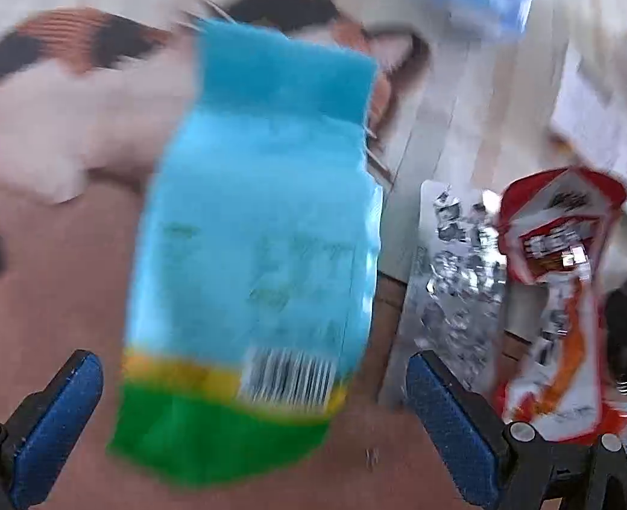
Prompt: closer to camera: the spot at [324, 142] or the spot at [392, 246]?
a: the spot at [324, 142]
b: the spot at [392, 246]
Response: a

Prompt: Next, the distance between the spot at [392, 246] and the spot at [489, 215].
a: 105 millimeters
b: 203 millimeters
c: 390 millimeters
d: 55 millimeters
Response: d

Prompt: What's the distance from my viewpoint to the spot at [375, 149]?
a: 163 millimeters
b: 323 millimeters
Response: a

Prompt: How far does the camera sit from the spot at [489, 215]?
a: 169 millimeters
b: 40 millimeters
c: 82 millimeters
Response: a

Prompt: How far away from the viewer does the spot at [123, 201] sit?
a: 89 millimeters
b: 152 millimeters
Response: b

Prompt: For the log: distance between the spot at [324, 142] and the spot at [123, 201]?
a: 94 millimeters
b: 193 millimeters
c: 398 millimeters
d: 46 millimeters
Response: a

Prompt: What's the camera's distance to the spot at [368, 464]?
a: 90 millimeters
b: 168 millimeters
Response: b

